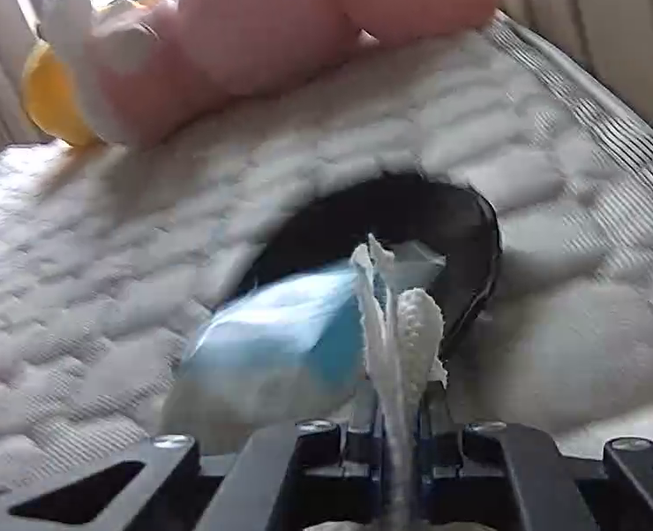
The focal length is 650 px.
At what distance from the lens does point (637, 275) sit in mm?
221

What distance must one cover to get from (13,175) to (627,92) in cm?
120.4

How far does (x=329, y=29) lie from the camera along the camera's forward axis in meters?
0.69

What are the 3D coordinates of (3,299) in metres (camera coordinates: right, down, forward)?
(-0.295, 0.033, 0.549)

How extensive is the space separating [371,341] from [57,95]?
986mm

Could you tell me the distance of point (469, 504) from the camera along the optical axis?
8.7 cm

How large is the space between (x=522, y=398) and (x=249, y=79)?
0.60 m

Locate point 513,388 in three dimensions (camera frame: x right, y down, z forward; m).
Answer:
(0.060, 0.040, 0.206)

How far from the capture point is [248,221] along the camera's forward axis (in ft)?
1.42

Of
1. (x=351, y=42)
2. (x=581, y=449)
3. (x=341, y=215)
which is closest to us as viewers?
(x=581, y=449)

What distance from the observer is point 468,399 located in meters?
0.21

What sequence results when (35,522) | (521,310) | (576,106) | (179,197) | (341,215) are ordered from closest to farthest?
(35,522)
(521,310)
(341,215)
(576,106)
(179,197)

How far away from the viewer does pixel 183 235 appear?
46.9cm

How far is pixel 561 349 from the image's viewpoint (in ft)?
0.69

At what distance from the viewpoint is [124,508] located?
0.07 m

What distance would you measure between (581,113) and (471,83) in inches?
5.39

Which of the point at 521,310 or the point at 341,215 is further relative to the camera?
the point at 341,215

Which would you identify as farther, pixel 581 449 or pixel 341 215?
pixel 341 215

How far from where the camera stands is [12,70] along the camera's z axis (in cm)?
218.6

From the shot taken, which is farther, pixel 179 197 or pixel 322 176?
pixel 179 197

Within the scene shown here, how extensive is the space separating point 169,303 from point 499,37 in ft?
1.31

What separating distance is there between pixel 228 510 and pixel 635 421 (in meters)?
0.14

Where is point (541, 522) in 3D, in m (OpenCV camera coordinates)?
(0.023, 0.029, 0.066)
